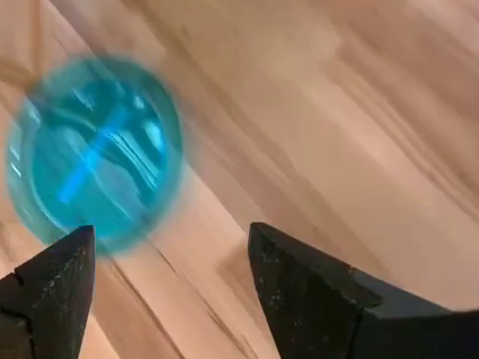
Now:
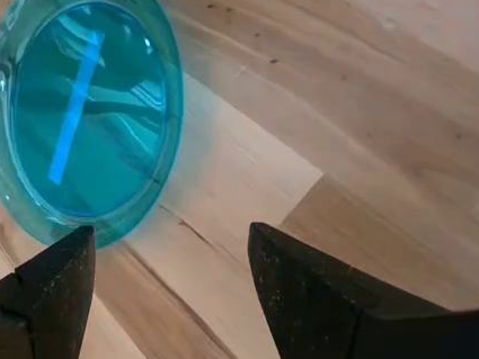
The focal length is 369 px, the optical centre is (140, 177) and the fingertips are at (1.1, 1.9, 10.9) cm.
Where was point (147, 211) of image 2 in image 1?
[135, 241]
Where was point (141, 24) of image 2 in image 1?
[157, 114]
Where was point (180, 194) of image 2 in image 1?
[162, 234]
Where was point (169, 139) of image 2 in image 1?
[162, 198]
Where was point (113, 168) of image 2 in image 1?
[115, 205]
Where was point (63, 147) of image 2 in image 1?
[76, 179]
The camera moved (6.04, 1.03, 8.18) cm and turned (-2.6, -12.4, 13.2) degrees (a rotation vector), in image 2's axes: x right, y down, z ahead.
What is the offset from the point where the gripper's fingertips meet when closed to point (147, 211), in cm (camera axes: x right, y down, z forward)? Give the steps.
In image 1: (135, 241)
Lens distortion: small
Corrected for the turn = (135, 241) rotated by (2.6, 12.4, -13.2) degrees = (228, 215)
Parallax in x = 228 - 147 = 81 px
Pixels from centre = 228 - 140 = 88 px
Depth = (focal length * move right - pixels from centre * move ahead) / parallax = (369 * 6.04 - 88 * 8.18) / 81 = (2228.76 - 719.84) / 81 = 1508.92 / 81 = 18.6 cm
Right of the camera = (x - centre x) * depth / focal length = (147 - 140) * 18.6 / 369 = 0.4 cm
Down from the camera = (y - centre y) * depth / focal length = (211 - 177) * 18.6 / 369 = 1.7 cm
From the fingertips = (right, down, depth) - fingertips = (0.4, 1.7, 18.6) - (1.1, 1.9, 10.9) = (-0.7, -0.2, 7.7) cm
If I closed now, would that point be between the fingertips? no
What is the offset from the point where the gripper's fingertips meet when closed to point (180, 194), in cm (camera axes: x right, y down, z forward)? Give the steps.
In image 1: (162, 234)
Lens distortion: small
Corrected for the turn = (162, 234) rotated by (2.6, 12.4, -13.2) degrees = (255, 203)
Parallax in x = 255 - 180 = 75 px
Pixels from centre = 255 - 140 = 115 px
Depth = (focal length * move right - pixels from centre * move ahead) / parallax = (369 * 6.04 - 115 * 8.18) / 75 = (2228.76 - 940.7) / 75 = 1288.06 / 75 = 17.2 cm
Right of the camera = (x - centre x) * depth / focal length = (180 - 140) * 17.2 / 369 = 1.9 cm
Down from the camera = (y - centre y) * depth / focal length = (194 - 177) * 17.2 / 369 = 0.8 cm
From the fingertips = (right, down, depth) - fingertips = (1.9, 0.8, 17.2) - (1.1, 1.9, 10.9) = (0.8, -1.1, 6.3) cm
If I closed now, would that point be between the fingertips? no
